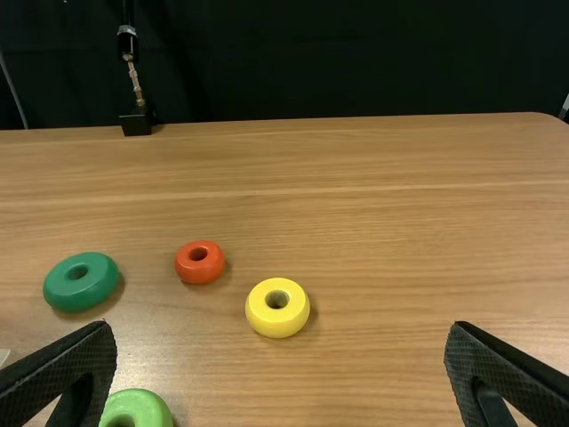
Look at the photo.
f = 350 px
pixel column 490, row 391 or pixel column 66, row 137 nearer to camera
Return JSON. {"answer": "pixel column 490, row 391"}
Next, the distance between pixel column 438, row 266 and pixel column 72, row 249. In centimetres, please. Round it. Return JSON. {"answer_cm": 35}
From the camera, how far is pixel column 72, row 249 in centimetres? Round it. Return JSON. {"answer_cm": 34}
Is the separation between pixel column 14, row 146 and the camera under 39 centimeters? Return JSON. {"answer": false}
